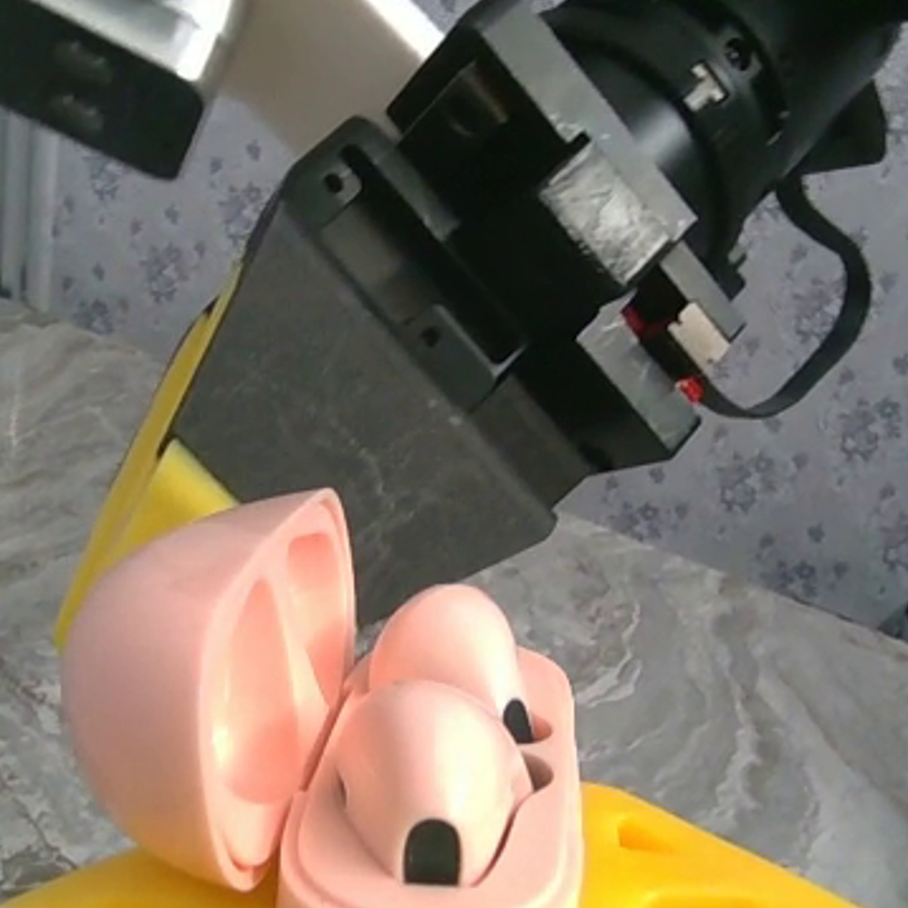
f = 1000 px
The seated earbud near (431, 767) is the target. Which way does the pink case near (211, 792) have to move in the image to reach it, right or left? Right
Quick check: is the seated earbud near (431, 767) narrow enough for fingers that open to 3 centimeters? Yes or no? Yes
